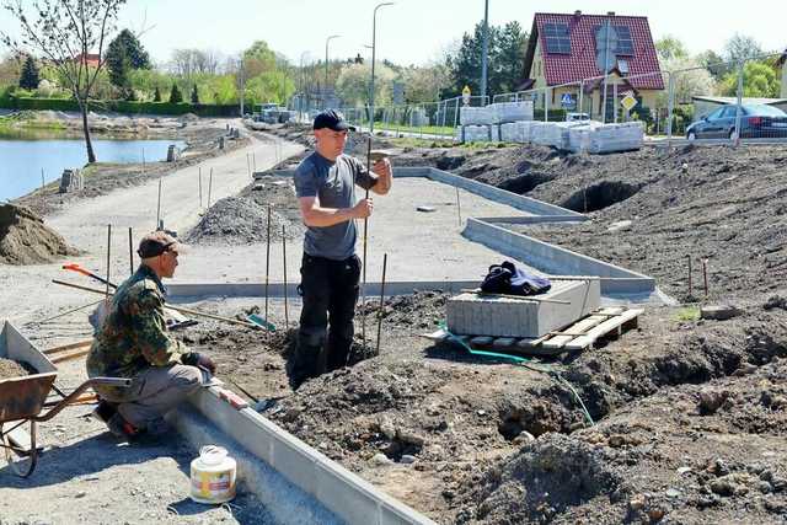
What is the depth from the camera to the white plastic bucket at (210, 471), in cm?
556.2
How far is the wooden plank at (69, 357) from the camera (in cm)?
861.7
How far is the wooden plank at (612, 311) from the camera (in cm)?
875.0
